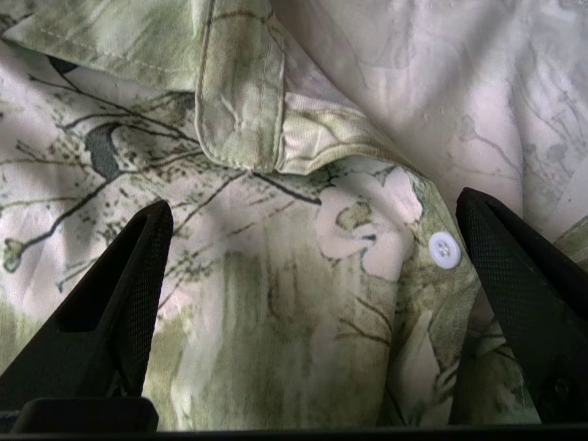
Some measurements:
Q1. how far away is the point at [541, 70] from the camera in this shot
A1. around 17.7 centimetres

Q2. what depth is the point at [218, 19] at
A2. around 13.1 centimetres

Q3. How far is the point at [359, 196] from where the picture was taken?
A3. around 14.1 centimetres

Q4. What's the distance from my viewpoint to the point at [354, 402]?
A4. around 12.5 centimetres

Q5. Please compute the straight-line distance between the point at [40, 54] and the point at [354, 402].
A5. around 16.0 centimetres

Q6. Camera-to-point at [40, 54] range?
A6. around 13.8 centimetres

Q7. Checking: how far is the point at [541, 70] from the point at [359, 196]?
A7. around 10.8 centimetres

